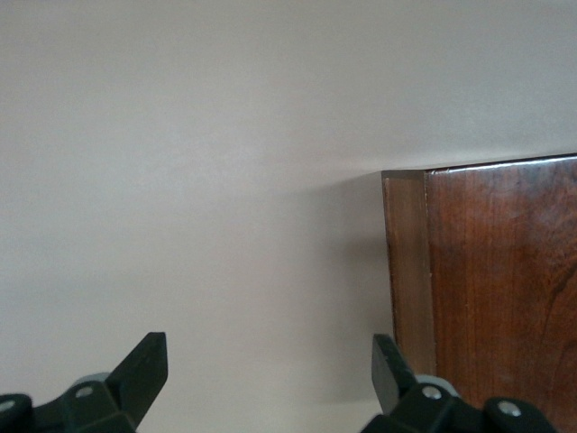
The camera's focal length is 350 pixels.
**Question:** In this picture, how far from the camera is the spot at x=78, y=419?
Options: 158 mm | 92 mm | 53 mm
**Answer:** 92 mm

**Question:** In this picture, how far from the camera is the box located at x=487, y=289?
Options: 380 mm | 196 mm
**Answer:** 380 mm

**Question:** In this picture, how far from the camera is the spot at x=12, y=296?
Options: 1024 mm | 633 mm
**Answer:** 633 mm

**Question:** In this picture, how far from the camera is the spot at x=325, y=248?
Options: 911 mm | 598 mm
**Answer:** 598 mm

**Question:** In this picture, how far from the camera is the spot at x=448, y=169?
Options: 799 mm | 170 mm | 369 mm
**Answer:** 369 mm

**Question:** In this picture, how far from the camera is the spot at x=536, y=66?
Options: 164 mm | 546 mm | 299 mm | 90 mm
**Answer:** 546 mm

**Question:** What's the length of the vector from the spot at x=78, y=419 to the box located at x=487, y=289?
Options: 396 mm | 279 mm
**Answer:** 396 mm

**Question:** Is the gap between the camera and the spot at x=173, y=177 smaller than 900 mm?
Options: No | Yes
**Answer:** Yes

